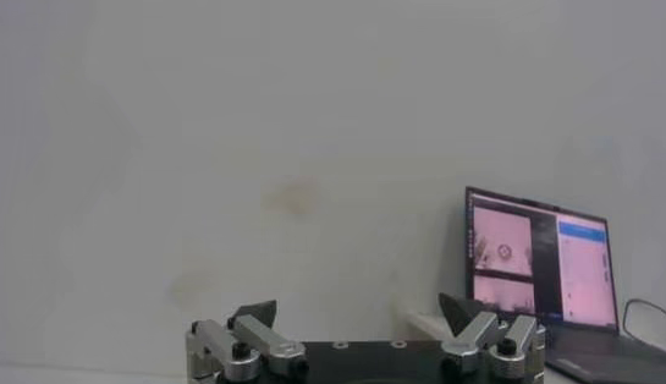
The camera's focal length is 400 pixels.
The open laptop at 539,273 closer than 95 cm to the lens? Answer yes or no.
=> Yes
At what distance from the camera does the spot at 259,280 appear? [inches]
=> 27.2 in.
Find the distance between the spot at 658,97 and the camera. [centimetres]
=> About 93.7 cm from the camera.
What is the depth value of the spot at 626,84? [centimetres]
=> Roughly 91.3 cm from the viewpoint.
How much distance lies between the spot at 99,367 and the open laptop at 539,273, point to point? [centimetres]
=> The distance is about 77.9 cm.
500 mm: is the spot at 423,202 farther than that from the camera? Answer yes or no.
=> Yes
